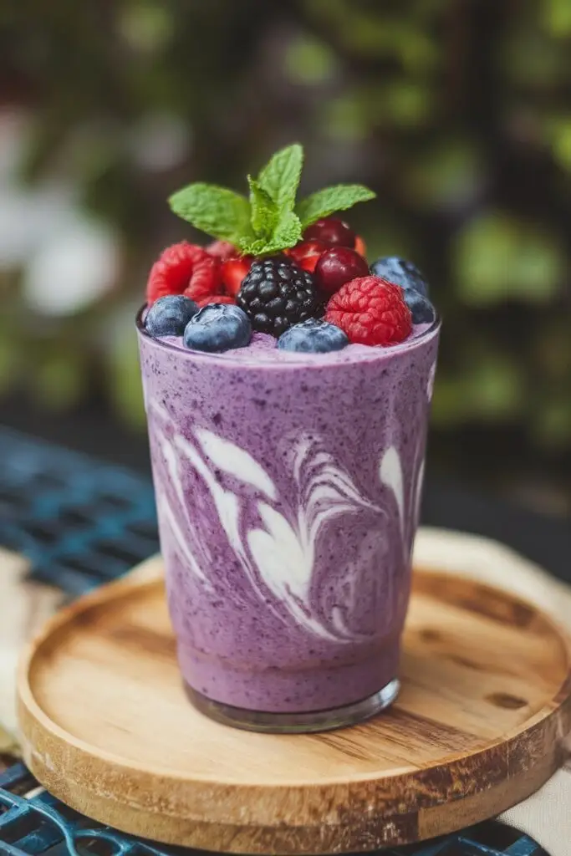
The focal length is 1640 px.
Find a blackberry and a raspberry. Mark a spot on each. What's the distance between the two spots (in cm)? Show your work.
Blackberry: at (278, 296), depth ≈ 46.4 cm
Raspberry: at (370, 312), depth ≈ 45.7 cm
Gap in the image plane ≈ 2.6 cm
Depth gap = 46.4 − 45.7 = 0.7 cm
Total distance = √(gap in the image plane² + depth gap²) = √(2.6² + 0.7²) = 2.7 cm
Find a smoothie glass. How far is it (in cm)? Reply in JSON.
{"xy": [288, 522], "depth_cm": 46.9}
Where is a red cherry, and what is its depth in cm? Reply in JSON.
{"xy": [339, 268], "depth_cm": 47.3}
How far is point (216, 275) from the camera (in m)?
0.494
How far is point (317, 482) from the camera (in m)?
0.465
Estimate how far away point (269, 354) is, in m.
0.457
